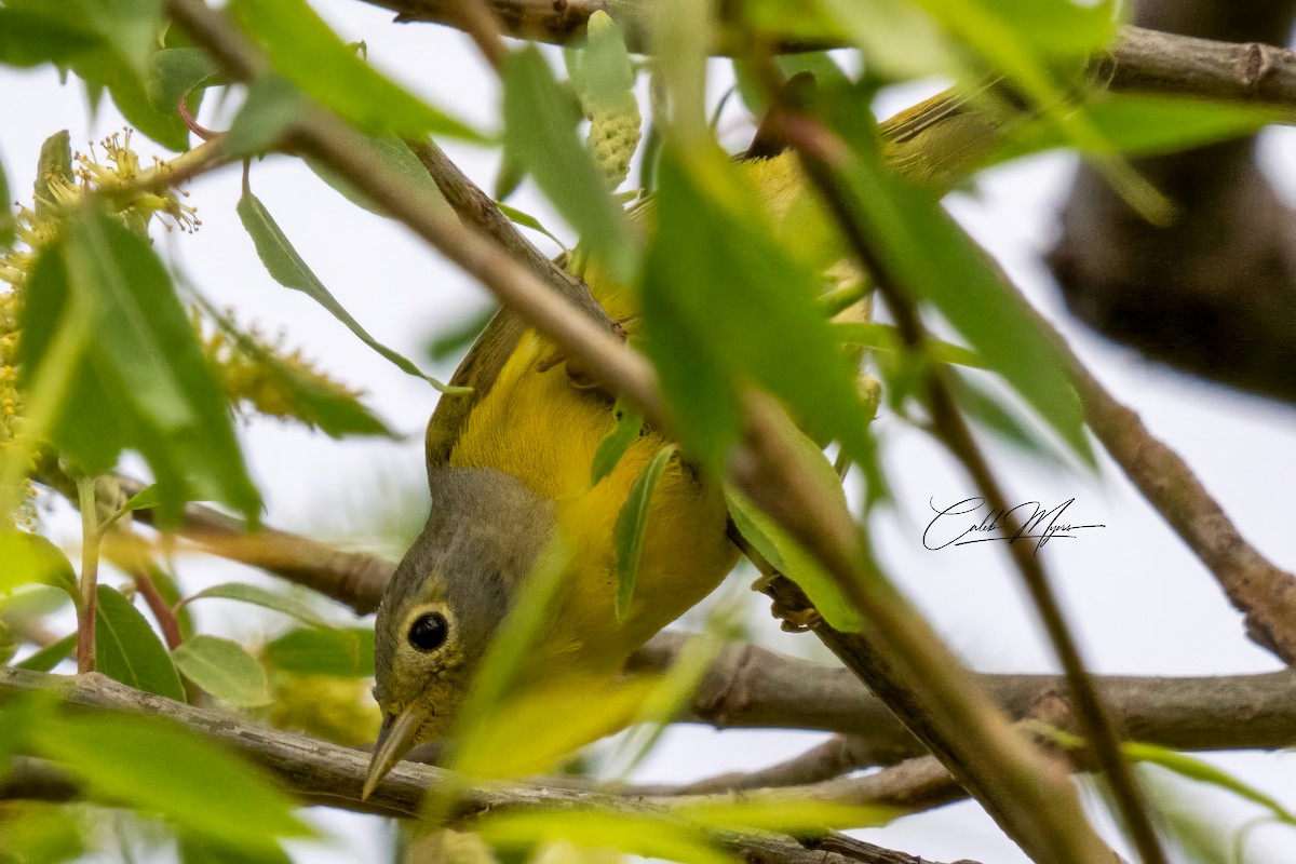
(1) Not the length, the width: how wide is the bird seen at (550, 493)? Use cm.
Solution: 3.7cm
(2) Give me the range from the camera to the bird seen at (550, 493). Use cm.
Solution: 23.9cm
